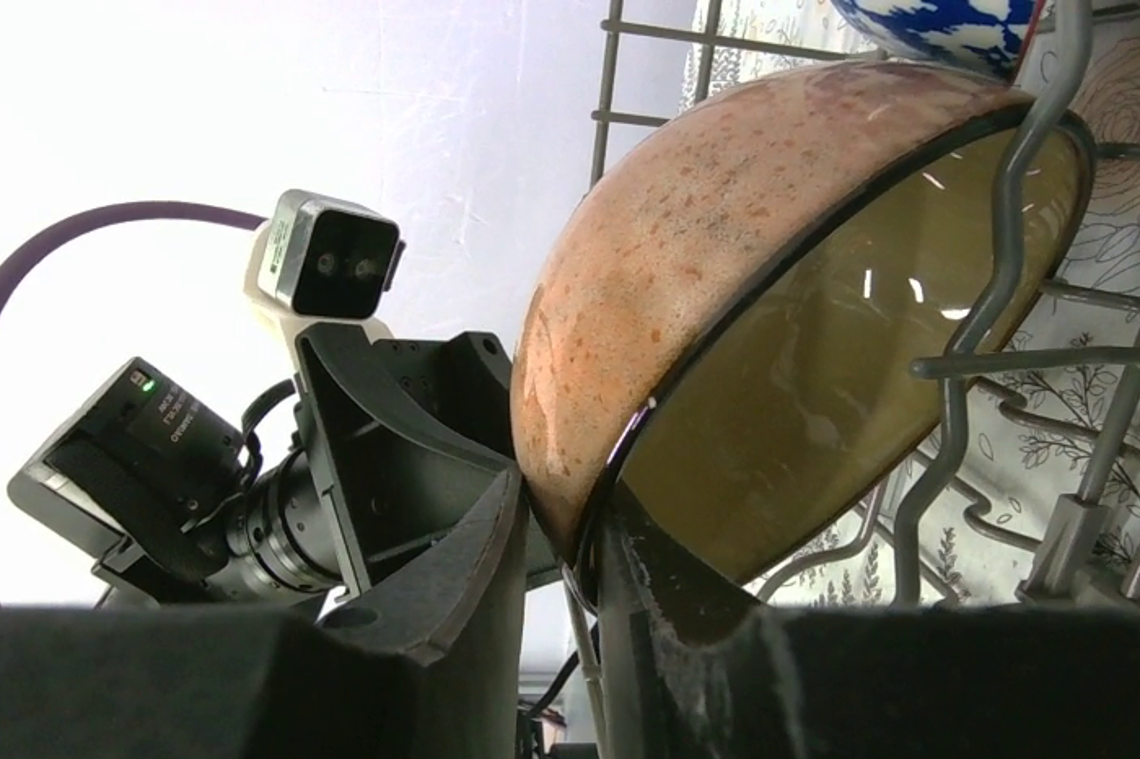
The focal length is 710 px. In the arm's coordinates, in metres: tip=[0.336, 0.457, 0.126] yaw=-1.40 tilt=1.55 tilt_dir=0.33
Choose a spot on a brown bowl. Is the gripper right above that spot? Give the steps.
Brown bowl: pixel (767, 267)
Spot straight below the gripper: (1055, 514)
Error right in the image ≈ 0.068 m (measured parallel to the ground, though from here the point appears left of the landing spot)
Error up in the image ≈ 0.004 m
Image right, in the arm's axes = (cos(yaw), sin(yaw)) = (cos(-1.40), sin(-1.40)) = (0.170, -0.985)
Image up, in the arm's axes = (-sin(yaw), cos(yaw)) = (0.985, 0.170)
Move = error right × image right + error up × image up = 0.068 × (0.170, -0.985) + 0.004 × (0.985, 0.170) = (0.015, -0.066) m
Goal = tip + move = (0.336, 0.457) + (0.015, -0.066) = (0.351, 0.391) m
Distance to move = √(0.015² + (-0.066)²) = 0.068 m
Lined up (within 0.02 m)? 0.068 ≥ 0.02, so no
